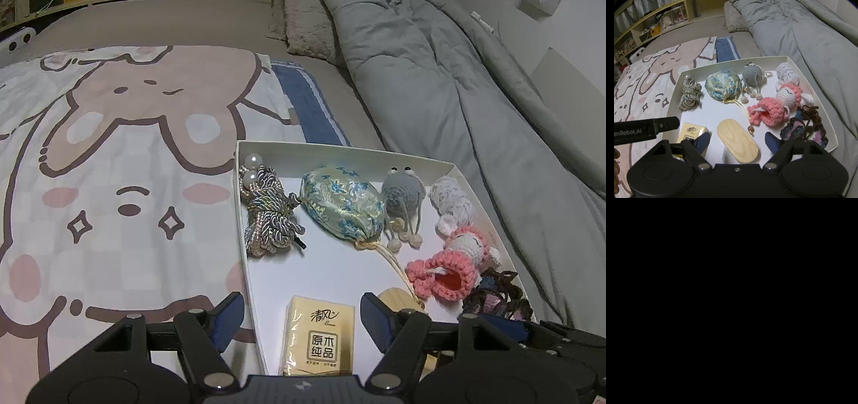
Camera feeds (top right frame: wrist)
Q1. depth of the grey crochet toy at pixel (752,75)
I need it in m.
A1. approx. 0.259 m

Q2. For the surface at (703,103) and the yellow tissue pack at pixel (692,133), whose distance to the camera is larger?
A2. the surface at (703,103)

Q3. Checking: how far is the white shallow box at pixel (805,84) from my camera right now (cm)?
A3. approx. 23.3 cm

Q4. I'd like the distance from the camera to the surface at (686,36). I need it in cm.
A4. approx. 62.2 cm

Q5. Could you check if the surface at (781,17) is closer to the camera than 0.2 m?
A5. no

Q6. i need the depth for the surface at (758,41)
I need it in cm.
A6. approx. 42.0 cm

